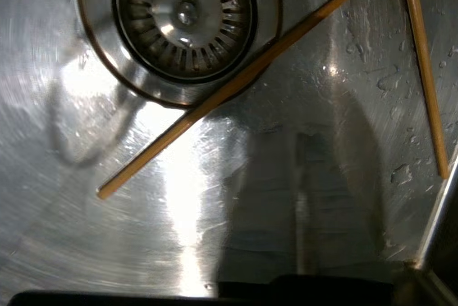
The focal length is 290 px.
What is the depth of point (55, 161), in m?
0.203
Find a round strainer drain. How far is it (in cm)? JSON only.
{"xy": [185, 26], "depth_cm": 18.9}
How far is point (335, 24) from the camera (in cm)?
20.6
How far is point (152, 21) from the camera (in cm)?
18.5
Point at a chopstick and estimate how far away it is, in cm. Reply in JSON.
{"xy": [245, 76], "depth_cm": 20.8}
